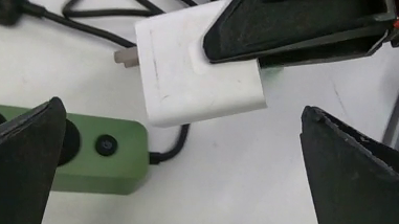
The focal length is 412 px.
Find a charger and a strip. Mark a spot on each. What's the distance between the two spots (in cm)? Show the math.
Charger: at (200, 68), depth ≈ 19.0 cm
Strip: at (127, 169), depth ≈ 27.7 cm
Offset across the image ≈ 8.4 cm
Depth offset = 27.7 − 19.0 = 8.7 cm
Straight-line distance = √(offset across the image² + depth offset²) = √(8.4² + 8.7²) = 12.1 cm
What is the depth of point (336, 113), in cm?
43.9
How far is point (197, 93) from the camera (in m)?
0.188
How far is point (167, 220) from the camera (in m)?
0.296
